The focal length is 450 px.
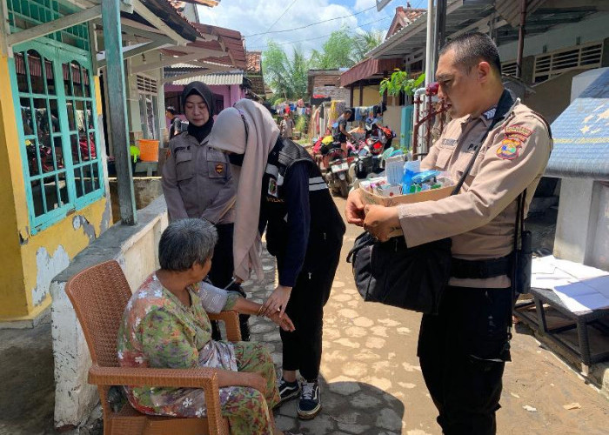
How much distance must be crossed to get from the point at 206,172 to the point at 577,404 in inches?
105

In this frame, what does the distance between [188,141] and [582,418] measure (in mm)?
2894

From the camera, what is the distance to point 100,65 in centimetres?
527

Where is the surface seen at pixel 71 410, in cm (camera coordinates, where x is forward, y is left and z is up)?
(224, 115, -95)

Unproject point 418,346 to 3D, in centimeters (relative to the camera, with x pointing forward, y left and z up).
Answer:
(211, -53, -60)

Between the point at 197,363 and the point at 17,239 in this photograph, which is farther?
the point at 17,239

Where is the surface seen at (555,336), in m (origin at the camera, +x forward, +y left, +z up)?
(3.21, -1.78, -0.84)

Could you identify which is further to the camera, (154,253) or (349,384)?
(154,253)

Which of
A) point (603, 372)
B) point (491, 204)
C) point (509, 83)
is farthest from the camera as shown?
point (509, 83)

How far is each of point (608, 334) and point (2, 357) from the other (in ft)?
13.5

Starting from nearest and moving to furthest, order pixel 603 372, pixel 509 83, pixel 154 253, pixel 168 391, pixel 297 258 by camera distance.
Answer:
pixel 168 391 < pixel 297 258 < pixel 603 372 < pixel 154 253 < pixel 509 83

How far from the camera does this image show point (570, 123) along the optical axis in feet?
10.4

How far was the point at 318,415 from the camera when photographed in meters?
2.59

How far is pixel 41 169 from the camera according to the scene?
12.1ft

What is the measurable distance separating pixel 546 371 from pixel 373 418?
1302mm

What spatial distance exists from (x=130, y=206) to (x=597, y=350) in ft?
10.6

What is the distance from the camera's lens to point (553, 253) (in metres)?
3.99

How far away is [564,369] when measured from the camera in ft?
9.90

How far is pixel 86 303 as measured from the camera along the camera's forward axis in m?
1.78

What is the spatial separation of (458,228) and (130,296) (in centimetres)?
150

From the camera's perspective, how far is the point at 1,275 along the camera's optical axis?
329 centimetres

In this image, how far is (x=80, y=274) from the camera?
71.9 inches
